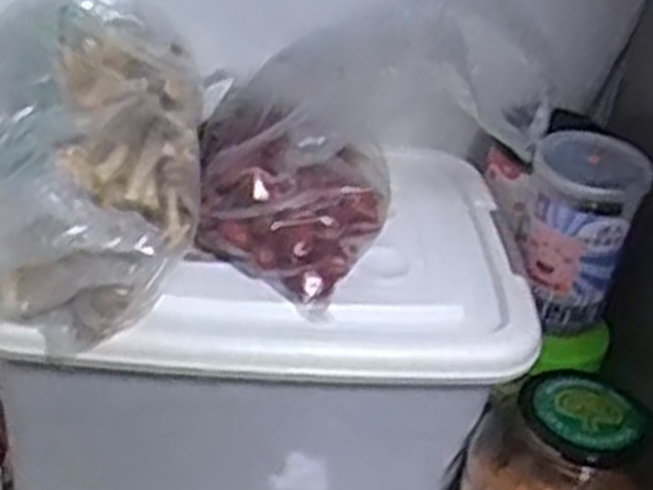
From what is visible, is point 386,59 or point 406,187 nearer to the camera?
point 386,59

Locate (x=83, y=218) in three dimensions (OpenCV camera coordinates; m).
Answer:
(-0.135, -0.015, 0.602)

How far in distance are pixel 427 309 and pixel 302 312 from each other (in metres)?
0.09

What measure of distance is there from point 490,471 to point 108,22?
411 mm

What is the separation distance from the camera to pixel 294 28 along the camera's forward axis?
0.89m

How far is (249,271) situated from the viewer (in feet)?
2.36

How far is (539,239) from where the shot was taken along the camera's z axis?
31.13 inches

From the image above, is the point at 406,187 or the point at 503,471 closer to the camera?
the point at 503,471

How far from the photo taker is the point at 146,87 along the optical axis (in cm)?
72.8

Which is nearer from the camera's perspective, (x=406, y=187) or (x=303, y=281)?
(x=303, y=281)

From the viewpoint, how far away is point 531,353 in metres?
0.70

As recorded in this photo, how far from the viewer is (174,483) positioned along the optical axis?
0.91 meters

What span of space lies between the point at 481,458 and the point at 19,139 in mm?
387

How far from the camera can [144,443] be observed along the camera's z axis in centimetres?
90.5

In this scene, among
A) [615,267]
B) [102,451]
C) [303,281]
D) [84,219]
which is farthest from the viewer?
[102,451]

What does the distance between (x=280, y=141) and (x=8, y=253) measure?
185mm

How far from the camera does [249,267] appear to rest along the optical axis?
0.72 m

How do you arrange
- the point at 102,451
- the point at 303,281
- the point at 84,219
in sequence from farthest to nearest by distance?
the point at 102,451 > the point at 303,281 > the point at 84,219

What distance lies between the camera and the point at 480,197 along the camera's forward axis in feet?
2.80

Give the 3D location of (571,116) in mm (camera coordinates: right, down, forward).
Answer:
(193, -101, 883)

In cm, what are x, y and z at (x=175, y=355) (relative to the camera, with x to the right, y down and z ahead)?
(-9.1, 6.7, 65.8)

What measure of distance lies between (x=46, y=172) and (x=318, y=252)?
184 millimetres

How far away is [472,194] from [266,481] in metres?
0.29
